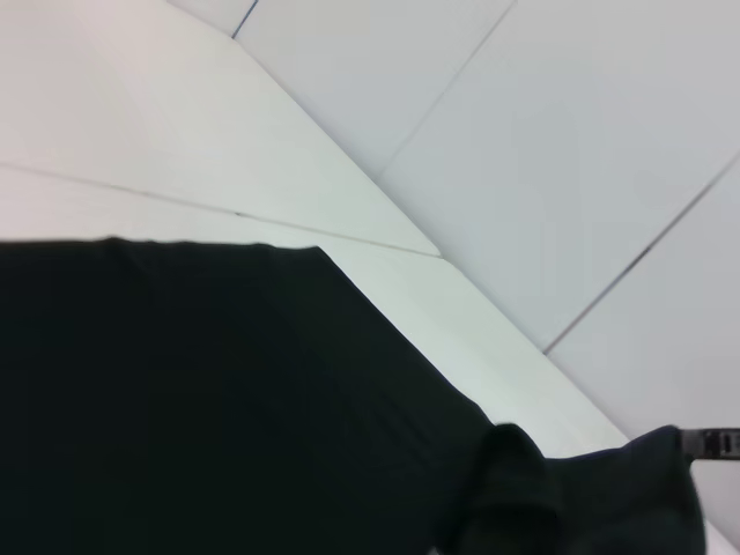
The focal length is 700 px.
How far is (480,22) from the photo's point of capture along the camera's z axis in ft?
3.523

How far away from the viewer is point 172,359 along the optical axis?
1.298 feet

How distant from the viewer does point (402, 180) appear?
113.4 centimetres

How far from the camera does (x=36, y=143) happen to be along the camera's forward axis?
50.0 cm

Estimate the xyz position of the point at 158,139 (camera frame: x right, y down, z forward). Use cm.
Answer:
(-19.0, -13.4, 66.3)

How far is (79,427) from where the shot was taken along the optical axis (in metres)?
0.316

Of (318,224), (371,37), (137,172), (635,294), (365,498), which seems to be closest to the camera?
(365,498)

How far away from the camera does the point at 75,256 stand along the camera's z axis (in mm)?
416

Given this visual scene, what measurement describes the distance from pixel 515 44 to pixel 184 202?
0.657 metres

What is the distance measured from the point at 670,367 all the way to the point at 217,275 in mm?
670

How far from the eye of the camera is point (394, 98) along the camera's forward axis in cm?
114.1

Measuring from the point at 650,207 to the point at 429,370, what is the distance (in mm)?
492

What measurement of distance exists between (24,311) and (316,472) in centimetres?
17.6

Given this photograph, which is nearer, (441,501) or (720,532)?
(441,501)

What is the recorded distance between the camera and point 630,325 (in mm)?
955

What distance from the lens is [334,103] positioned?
1.194m

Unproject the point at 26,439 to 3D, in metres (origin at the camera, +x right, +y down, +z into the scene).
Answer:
(-0.139, 0.065, 0.294)

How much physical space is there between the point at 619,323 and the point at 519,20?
464mm

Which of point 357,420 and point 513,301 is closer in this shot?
point 357,420

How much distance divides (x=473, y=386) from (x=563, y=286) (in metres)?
0.358

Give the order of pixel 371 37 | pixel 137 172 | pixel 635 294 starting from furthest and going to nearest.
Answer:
pixel 371 37, pixel 635 294, pixel 137 172

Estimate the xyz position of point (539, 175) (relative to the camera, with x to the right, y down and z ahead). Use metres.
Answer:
(0.256, -0.155, 1.024)

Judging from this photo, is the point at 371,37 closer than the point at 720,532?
No
